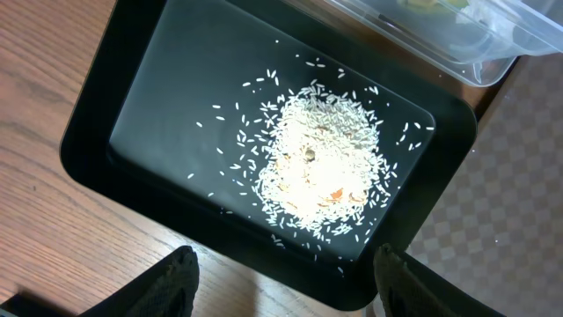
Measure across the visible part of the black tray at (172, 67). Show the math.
True span ≈ 27.5 cm
Edge pixels: (98, 51), (426, 215)
Span in the image = sqrt((426 - 98)^2 + (215 - 51)^2) = 367 px
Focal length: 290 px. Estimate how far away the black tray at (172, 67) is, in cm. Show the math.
Distance = focal length * true span / span in the image = 290 * 27.5 / 367 = 21.7 cm
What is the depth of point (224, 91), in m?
0.241
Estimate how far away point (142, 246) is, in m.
0.269
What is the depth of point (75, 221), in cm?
26.7
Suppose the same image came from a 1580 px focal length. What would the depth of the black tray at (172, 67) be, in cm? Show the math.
Distance = focal length * true span / span in the image = 1580 * 27.5 / 367 = 118.4 cm
